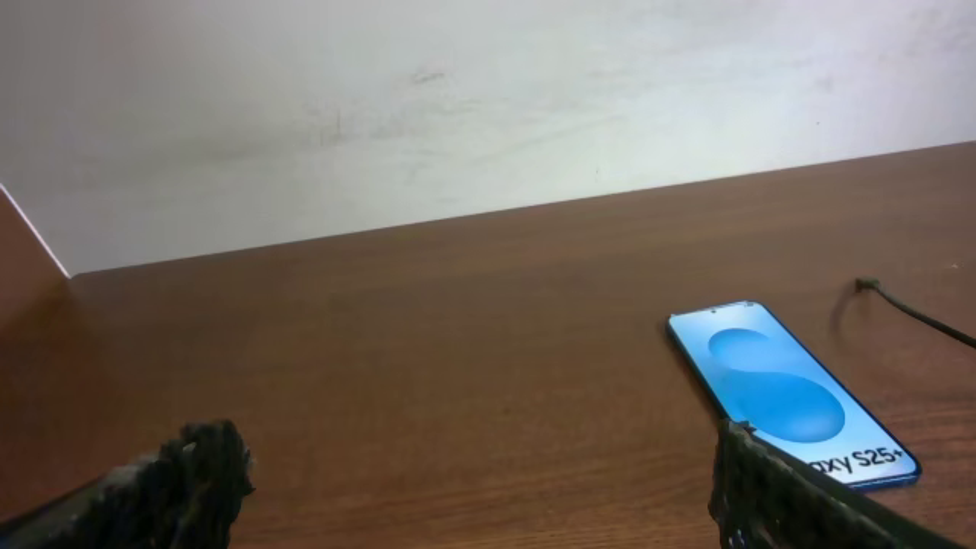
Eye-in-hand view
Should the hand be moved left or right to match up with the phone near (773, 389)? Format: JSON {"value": "right"}
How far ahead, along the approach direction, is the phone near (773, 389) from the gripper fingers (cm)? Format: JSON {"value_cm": 17}
